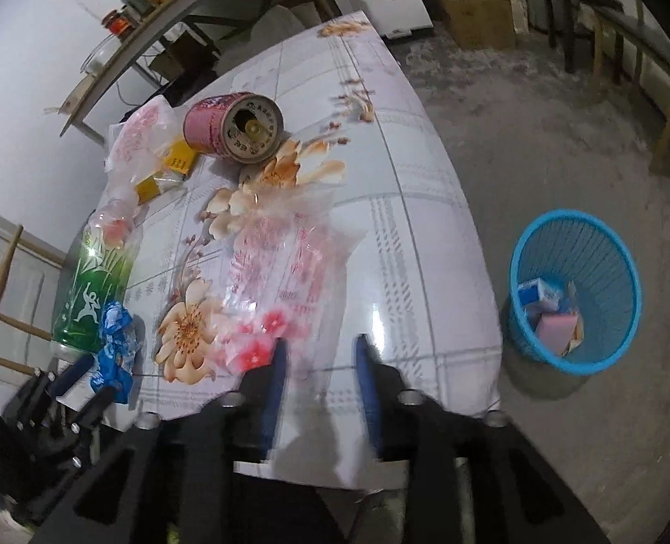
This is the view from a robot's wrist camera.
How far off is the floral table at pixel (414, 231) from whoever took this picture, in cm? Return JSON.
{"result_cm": 16.8}
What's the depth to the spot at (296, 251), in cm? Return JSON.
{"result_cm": 18.4}
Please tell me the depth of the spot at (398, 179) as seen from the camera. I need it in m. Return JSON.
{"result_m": 0.185}
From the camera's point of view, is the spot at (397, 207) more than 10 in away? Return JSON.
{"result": false}
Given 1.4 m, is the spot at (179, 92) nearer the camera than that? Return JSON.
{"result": true}
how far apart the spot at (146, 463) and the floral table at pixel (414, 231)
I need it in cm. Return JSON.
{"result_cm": 16.9}
